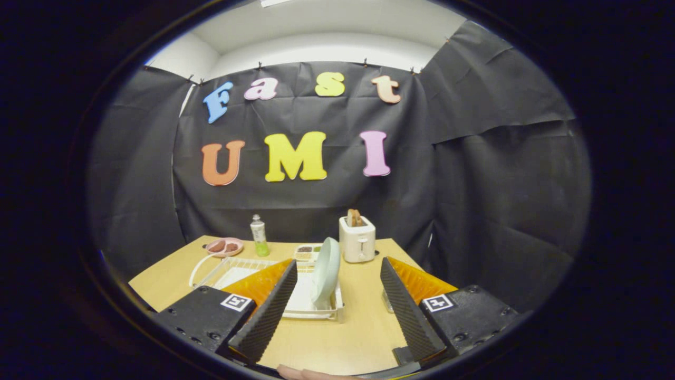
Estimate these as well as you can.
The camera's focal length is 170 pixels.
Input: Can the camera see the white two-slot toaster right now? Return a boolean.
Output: True
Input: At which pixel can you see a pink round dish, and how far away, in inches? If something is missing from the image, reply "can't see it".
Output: (x=224, y=246), 25.4 inches
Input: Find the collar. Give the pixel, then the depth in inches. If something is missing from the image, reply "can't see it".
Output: can't see it
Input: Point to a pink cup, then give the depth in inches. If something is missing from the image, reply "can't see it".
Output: can't see it
